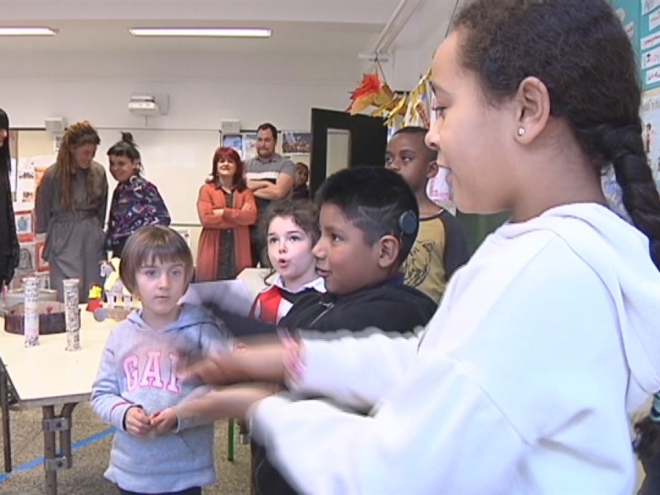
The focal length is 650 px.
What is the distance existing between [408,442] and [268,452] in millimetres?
206

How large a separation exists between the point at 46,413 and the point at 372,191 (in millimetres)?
1189

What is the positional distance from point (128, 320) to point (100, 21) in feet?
12.2

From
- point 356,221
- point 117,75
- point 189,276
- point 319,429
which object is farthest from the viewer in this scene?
point 117,75

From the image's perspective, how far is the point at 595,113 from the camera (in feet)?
1.89

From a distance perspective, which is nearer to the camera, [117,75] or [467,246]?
[467,246]

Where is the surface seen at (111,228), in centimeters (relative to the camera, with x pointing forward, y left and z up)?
(367, 124, 11)

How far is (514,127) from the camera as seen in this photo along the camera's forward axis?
0.57m

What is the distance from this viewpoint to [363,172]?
137cm

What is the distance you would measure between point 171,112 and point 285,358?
6742mm

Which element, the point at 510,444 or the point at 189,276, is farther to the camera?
the point at 189,276

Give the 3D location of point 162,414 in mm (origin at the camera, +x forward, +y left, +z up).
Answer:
(1515, 393, -392)

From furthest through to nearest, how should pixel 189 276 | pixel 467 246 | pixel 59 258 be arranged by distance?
pixel 59 258 → pixel 467 246 → pixel 189 276

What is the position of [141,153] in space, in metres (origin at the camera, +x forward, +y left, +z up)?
(7.12, 2.07, 1.03)

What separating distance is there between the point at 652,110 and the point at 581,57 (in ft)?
4.15

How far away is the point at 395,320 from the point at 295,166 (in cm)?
453

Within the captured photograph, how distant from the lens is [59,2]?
15.2 feet

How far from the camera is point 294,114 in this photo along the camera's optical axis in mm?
7076

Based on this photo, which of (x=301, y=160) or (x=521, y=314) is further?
(x=301, y=160)

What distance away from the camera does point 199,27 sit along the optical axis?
4895mm

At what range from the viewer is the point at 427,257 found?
82.7 inches

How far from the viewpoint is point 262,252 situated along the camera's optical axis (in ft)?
11.8

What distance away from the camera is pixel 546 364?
0.48 meters
